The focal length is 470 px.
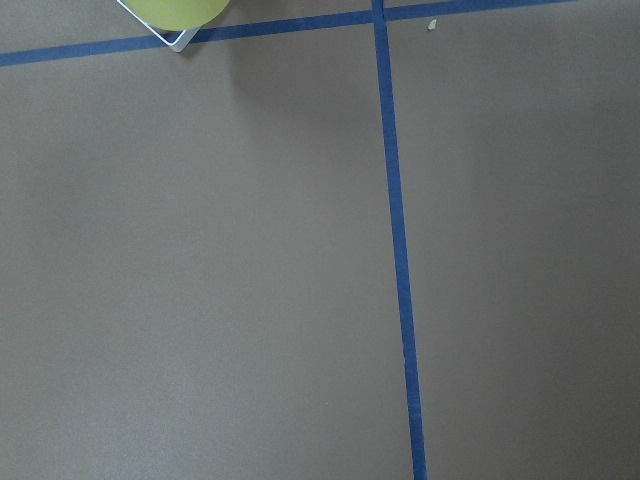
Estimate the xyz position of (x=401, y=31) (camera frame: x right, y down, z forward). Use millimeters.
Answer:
(62, -161, 353)

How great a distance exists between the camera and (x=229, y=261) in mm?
366

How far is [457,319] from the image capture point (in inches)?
14.20

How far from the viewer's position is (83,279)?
37.2 centimetres

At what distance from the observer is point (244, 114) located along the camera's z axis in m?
0.361

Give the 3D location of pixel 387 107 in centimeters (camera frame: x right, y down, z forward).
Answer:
(5.1, -10.4, 35.6)

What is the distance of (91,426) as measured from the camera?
1.235ft

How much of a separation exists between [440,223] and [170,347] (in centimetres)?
23.4

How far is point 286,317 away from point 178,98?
7.51 inches

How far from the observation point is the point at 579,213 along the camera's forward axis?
353 mm

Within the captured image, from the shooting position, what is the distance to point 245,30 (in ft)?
1.174

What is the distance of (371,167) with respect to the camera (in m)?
0.359

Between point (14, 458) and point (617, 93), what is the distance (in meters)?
0.558

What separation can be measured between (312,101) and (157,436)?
29.4cm

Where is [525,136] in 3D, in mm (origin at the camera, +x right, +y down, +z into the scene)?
(156, -81, 353)

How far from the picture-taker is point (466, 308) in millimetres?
360

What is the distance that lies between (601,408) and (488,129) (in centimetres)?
23.3

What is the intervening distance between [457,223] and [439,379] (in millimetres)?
122
